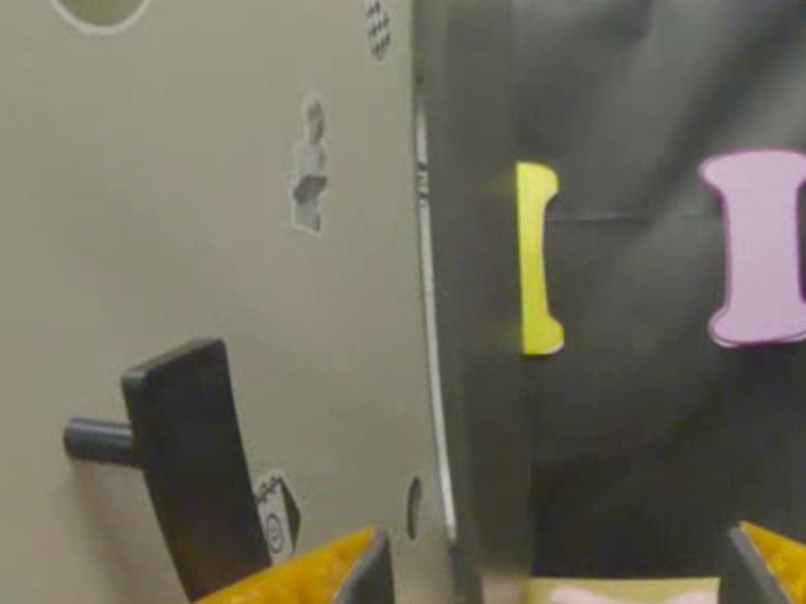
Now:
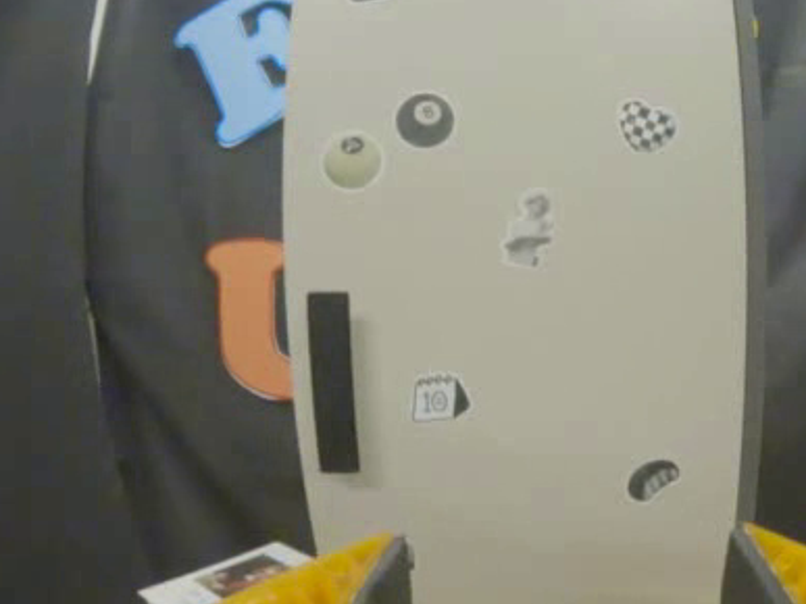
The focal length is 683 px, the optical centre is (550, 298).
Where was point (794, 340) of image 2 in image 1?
[677, 296]
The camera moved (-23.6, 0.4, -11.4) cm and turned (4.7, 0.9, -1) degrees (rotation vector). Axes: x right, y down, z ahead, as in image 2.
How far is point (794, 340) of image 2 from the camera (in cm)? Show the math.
Match in image 1: (677, 296)
Lens distortion: too large to triangulate
Estimated depth ≈ 107.0 cm
